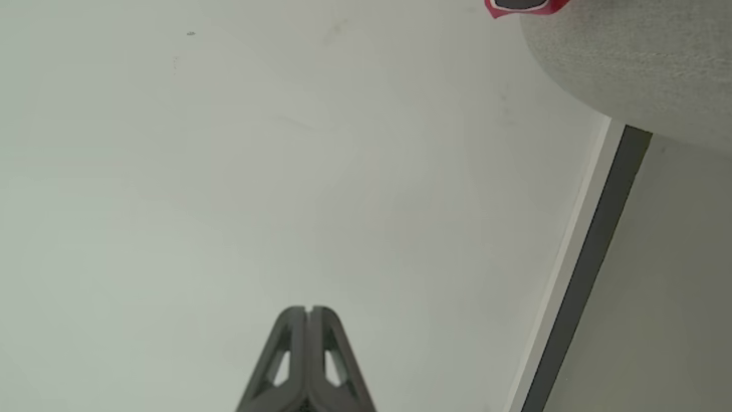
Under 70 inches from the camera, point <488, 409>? Yes.
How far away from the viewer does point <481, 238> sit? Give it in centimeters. About 70.4 centimeters from the camera.
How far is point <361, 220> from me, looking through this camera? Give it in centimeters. Roughly 66.6 centimeters.
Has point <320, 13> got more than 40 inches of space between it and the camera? No.
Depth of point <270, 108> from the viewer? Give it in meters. Somewhere near 0.604 meters.
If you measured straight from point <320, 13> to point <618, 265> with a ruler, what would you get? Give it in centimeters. That's roughly 52.2 centimeters.
